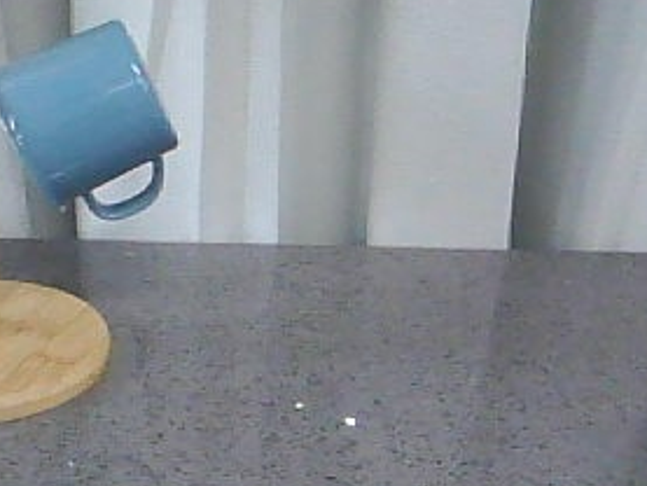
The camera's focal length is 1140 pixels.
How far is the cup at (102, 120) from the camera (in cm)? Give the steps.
Actual size ≈ 6.5 cm
Edges: (22, 157), (156, 96)
Apparent size = √((156 - 22)² + (157 - 96)²) = 147 px
Distance from the camera = focal length · actual size / apparent size = 1140 · 6.5 / 147 = 50.4 cm
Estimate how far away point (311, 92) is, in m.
0.710
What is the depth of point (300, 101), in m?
0.711
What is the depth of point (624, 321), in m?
0.680
